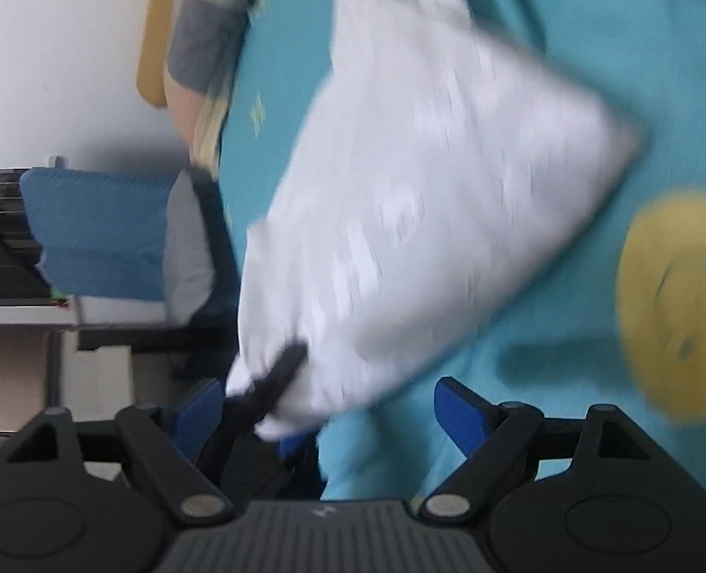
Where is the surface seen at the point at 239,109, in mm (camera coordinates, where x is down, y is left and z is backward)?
(-270, 169, -580)

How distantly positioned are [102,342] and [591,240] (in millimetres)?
911

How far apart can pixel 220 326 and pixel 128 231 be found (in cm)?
49.5

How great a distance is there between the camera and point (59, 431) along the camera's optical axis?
6.8cm

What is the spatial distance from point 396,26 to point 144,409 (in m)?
0.194

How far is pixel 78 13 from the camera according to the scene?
71.6 centimetres

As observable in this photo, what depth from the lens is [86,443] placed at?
0.243ft

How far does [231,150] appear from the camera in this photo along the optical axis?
2.014 feet

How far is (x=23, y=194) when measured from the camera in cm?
90.4

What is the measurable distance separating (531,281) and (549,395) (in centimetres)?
4.7

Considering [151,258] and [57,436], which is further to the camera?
[151,258]

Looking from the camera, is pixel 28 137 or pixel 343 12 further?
pixel 28 137

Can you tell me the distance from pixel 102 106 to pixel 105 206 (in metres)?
0.301

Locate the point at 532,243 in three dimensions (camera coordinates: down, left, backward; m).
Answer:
(-0.015, -0.064, -0.140)

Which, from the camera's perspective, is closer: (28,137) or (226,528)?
(226,528)

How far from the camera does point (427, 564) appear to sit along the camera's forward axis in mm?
45

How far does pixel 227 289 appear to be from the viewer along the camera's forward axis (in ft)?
3.143

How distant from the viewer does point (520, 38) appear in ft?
0.522

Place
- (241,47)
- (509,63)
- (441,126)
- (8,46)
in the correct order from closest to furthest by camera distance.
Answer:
(509,63) < (441,126) < (241,47) < (8,46)

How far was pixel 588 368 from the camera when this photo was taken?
0.139 metres

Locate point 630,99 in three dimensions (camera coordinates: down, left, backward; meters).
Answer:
(-0.068, -0.103, -0.117)

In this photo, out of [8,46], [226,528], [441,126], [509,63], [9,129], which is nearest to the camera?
[226,528]

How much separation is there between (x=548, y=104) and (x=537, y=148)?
0.61 inches
